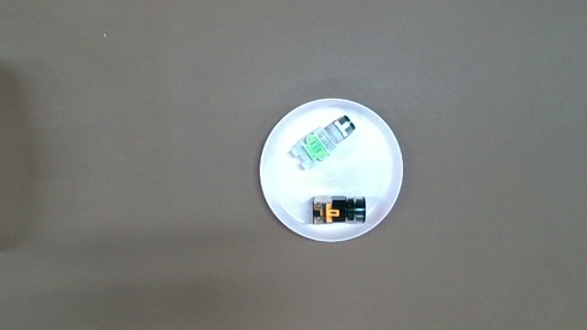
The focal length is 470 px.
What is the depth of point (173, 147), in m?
0.619
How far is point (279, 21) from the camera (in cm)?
60.6
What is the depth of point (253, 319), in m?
0.632
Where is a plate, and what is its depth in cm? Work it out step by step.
Location: (365, 166)
Opposite edges: (260, 170), (402, 170)
Size in pixels = 402 - 260 = 142 px
Actual size: about 18.5 cm
Depth = focal length * actual size / size in pixels = 470 * 18.5 / 142 = 61.2 cm
